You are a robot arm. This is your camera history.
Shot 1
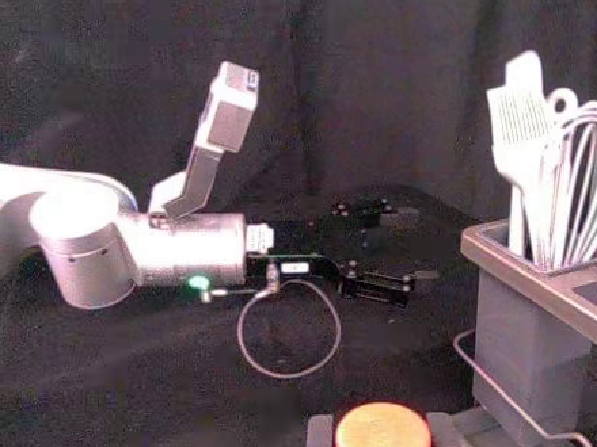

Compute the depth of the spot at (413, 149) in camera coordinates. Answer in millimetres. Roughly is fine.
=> 887 millimeters
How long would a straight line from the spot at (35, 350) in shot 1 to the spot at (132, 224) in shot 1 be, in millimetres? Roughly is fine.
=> 228 millimeters
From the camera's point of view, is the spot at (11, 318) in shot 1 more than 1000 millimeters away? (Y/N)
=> N
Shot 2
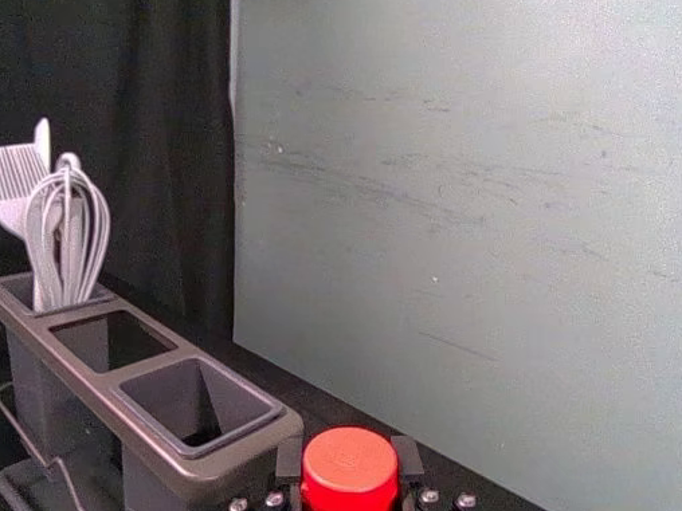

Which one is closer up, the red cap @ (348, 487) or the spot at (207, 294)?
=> the red cap @ (348, 487)
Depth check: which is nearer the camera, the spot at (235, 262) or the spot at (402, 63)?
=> the spot at (402, 63)
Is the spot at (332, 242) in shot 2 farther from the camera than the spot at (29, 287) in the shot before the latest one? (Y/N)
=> Y
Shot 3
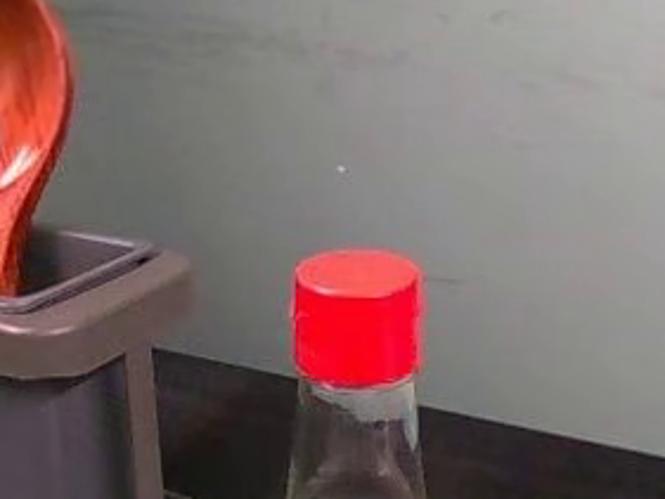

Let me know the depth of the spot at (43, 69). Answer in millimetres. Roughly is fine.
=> 259 millimeters
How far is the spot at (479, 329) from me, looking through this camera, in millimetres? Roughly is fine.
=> 809 millimeters
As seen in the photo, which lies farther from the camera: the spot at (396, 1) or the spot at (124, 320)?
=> the spot at (396, 1)
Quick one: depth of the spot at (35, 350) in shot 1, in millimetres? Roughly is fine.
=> 536 millimeters
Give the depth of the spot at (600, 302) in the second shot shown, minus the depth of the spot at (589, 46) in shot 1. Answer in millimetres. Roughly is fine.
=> -152 millimeters
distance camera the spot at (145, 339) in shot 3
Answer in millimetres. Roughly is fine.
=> 231 millimeters
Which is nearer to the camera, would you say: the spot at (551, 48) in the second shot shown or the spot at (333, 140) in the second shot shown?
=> the spot at (551, 48) in the second shot shown
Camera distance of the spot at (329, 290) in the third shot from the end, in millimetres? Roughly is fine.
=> 584 millimeters
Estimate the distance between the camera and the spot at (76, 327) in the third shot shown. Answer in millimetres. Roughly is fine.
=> 209 millimeters
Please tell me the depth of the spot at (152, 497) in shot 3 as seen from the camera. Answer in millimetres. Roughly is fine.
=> 247 millimeters
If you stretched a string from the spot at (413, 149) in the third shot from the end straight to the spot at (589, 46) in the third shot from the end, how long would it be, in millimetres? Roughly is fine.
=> 314 millimeters
